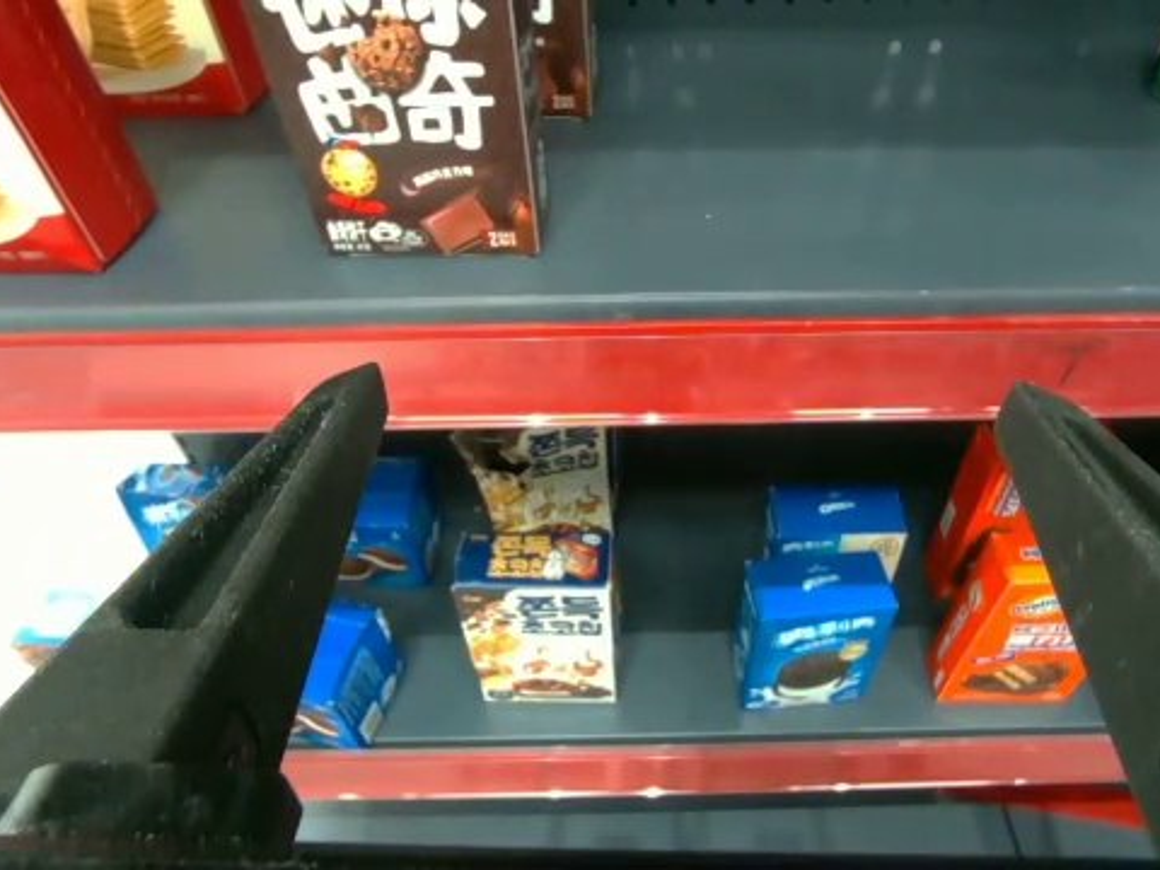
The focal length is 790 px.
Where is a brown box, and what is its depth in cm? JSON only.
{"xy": [399, 76], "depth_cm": 27.0}
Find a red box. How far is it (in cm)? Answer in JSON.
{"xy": [3, 189], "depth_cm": 29.3}
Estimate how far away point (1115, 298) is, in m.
0.312
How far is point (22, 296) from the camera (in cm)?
31.1
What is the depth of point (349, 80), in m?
0.272
